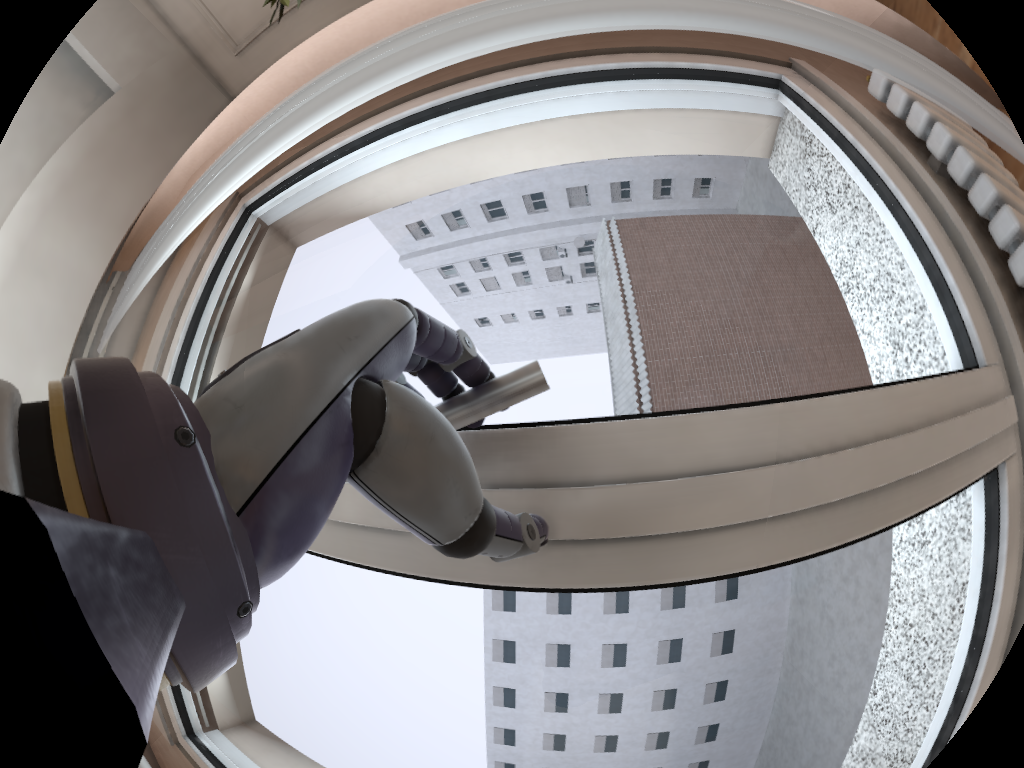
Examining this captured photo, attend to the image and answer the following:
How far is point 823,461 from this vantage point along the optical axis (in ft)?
0.497

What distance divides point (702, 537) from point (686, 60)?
2.445 ft

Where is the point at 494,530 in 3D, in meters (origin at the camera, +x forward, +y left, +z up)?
(0.105, 0.006, -0.048)

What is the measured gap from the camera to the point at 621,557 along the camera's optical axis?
0.181 meters

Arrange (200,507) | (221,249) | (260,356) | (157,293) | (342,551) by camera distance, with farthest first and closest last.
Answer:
(157,293) > (221,249) > (342,551) > (260,356) > (200,507)

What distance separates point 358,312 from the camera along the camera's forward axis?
3.82 inches

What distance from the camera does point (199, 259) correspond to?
0.594 meters

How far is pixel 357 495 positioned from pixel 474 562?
10.3cm

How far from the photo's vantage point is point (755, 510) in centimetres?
15.8

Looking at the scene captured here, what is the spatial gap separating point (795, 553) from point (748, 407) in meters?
0.106

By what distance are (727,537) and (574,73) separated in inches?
27.72

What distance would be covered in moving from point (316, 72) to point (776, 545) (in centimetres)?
79.5

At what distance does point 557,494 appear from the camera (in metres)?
0.196

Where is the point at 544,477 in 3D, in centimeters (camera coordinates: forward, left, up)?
(21.1, -2.1, -6.0)

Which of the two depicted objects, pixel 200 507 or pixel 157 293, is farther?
pixel 157 293

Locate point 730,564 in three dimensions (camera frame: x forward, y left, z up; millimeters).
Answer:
(159, -135, -111)

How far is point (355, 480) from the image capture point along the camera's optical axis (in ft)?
0.255

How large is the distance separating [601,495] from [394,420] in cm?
14.9

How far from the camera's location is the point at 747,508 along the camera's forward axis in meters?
0.160

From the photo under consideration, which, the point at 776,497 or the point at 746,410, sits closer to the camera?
the point at 776,497

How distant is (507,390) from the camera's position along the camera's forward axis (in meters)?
0.176

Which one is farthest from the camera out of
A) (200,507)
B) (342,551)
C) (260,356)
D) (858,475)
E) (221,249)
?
(221,249)
